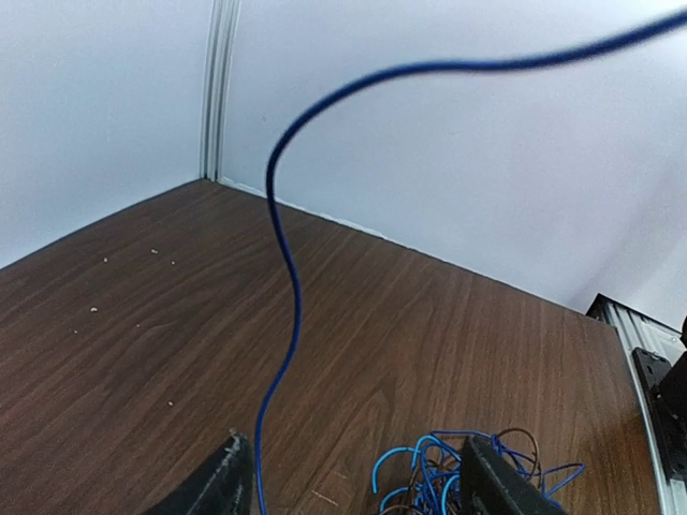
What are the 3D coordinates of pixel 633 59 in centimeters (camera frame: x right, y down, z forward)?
(36.6, -27.2, 31.7)

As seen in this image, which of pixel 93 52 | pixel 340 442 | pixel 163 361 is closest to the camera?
pixel 340 442

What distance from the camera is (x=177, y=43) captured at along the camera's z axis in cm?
44.1

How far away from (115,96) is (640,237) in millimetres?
770

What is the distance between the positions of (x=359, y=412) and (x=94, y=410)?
195 mm

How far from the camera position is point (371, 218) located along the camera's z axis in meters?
0.561

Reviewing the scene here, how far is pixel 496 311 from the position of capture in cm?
39.9

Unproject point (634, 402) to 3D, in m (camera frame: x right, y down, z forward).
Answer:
(0.308, 0.146, 0.293)

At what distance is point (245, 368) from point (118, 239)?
0.839ft

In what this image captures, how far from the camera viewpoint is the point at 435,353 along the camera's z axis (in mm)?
321

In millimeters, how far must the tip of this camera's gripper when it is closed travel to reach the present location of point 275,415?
162

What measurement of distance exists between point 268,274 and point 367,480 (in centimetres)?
24.0

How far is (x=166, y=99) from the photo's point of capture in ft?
1.560

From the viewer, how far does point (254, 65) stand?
0.517 meters

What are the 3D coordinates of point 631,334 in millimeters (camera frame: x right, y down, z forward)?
(399, 94, 406)

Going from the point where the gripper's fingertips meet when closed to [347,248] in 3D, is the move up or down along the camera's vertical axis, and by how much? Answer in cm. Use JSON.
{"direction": "up", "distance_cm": 7.9}

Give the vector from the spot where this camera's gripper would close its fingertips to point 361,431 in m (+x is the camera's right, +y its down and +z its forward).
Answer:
(0.005, 0.063, 0.146)

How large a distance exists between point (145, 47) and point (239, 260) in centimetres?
35.0

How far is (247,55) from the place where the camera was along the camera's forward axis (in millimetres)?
513

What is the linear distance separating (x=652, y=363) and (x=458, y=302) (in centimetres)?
28.0

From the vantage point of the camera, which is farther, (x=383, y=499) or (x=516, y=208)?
(x=516, y=208)

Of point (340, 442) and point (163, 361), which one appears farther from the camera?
point (163, 361)

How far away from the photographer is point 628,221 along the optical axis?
410mm

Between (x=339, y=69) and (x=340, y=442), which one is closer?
(x=340, y=442)

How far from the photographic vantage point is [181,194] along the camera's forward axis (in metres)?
0.511

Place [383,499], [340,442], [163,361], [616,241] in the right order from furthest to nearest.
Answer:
[616,241] > [163,361] > [340,442] > [383,499]

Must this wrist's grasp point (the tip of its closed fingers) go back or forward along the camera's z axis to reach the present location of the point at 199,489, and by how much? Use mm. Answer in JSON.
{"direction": "back", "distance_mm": 30}
